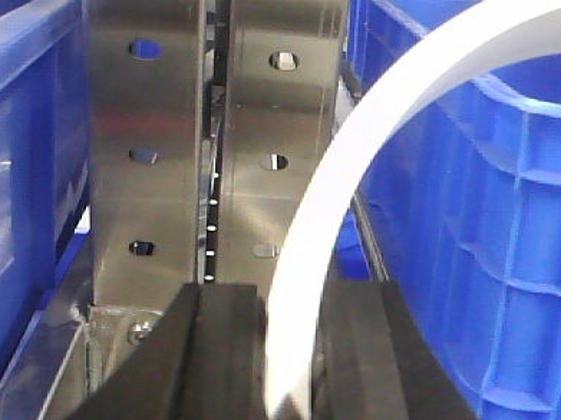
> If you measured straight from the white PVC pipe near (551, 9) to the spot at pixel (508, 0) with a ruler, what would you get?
0.7 cm
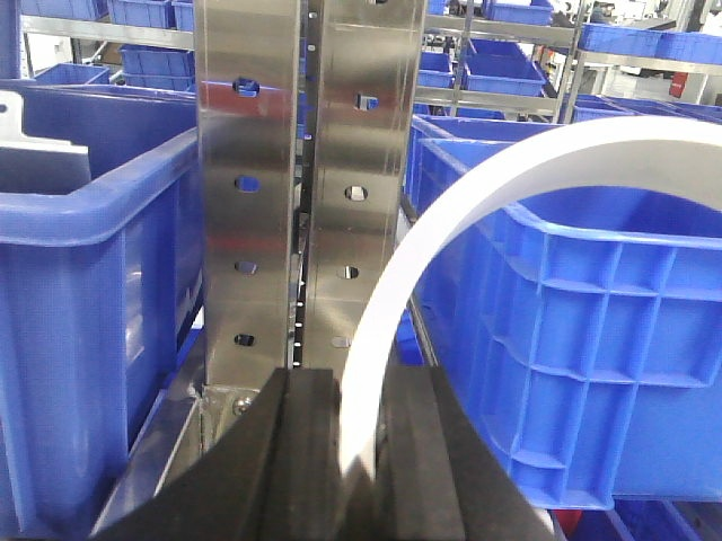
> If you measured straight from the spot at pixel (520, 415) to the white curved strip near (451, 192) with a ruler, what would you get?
26.1 cm
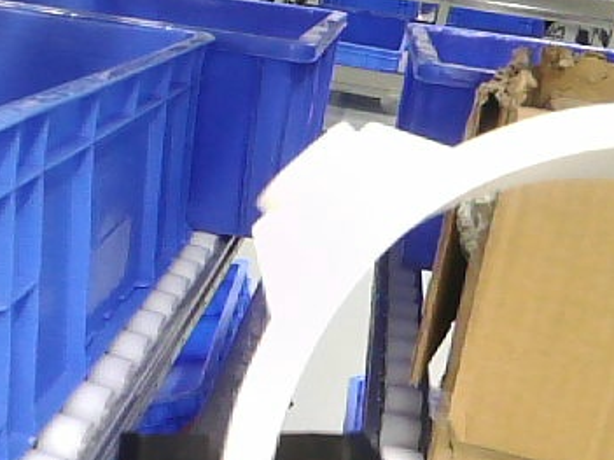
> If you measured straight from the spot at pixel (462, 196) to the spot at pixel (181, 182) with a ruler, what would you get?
57.4 cm
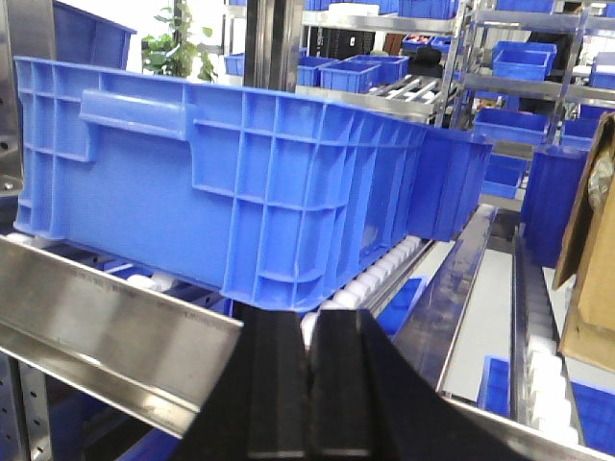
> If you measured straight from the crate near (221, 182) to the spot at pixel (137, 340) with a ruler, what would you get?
13.4 cm
